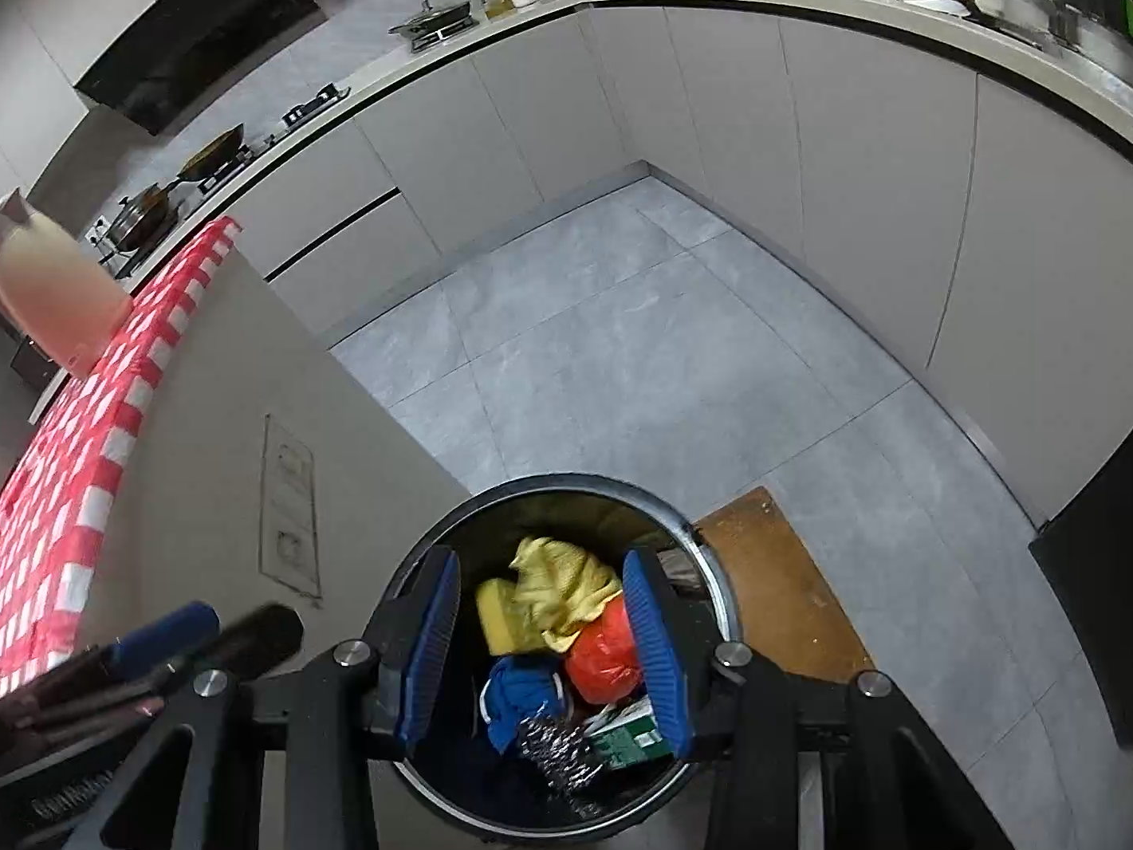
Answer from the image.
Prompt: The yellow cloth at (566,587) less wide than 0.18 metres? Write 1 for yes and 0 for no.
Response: 1

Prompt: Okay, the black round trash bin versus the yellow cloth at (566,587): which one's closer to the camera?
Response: The black round trash bin.

